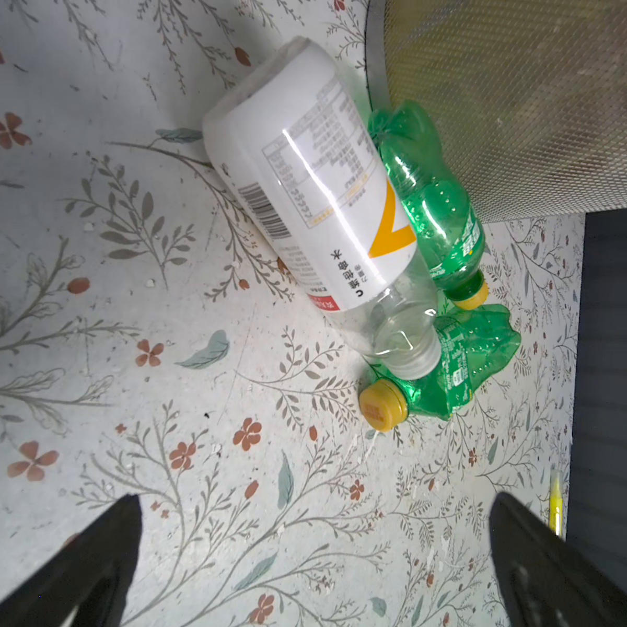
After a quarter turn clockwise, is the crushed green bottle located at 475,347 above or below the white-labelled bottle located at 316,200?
Below.

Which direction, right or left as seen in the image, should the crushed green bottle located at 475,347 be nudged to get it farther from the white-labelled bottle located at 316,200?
Right.

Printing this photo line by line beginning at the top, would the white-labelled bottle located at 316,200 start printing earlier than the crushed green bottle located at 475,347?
Yes.

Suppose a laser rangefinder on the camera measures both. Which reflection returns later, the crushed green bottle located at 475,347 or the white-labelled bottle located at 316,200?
The crushed green bottle.

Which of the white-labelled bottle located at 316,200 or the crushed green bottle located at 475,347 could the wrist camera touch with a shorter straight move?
The white-labelled bottle.

